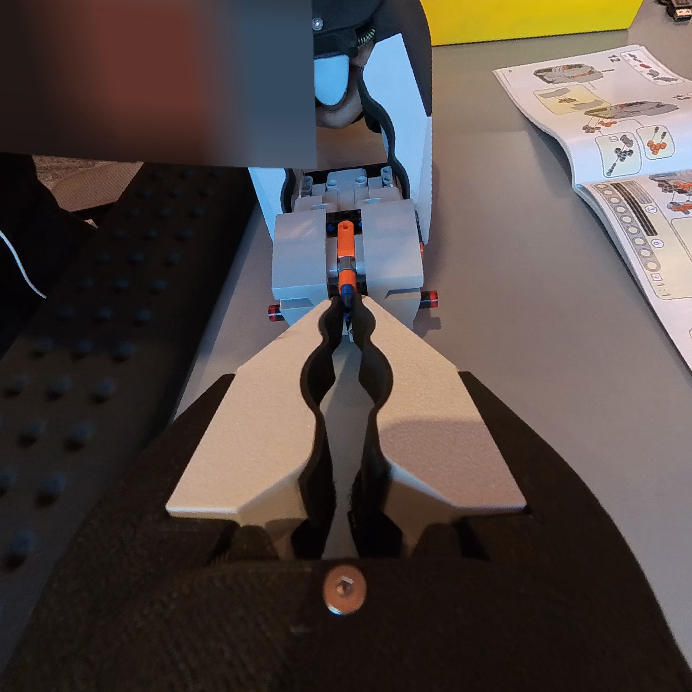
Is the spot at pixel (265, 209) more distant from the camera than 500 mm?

no

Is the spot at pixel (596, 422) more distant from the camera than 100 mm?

yes

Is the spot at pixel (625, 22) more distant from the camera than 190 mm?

yes

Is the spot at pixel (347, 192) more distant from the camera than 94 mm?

yes

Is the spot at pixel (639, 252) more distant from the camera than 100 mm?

yes

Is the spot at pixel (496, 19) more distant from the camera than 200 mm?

yes

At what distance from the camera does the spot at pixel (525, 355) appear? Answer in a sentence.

The camera depth at the spot at pixel (525, 355) is 179 mm.

